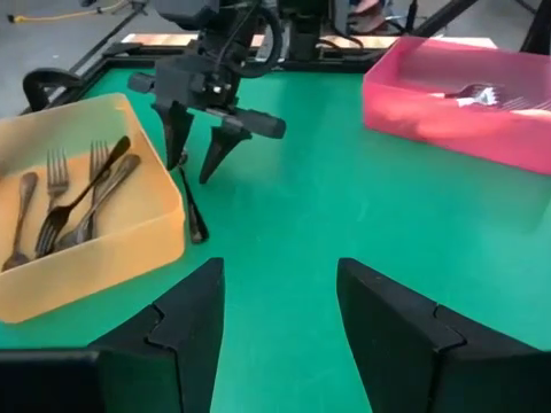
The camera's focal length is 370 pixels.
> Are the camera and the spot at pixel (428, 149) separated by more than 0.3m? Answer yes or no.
Yes
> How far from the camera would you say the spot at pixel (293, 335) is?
0.296m
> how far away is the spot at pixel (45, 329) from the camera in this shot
0.291m
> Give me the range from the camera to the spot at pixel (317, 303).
0.319m
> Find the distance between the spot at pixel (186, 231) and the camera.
0.376m
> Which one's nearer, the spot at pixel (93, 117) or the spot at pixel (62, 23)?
The spot at pixel (93, 117)
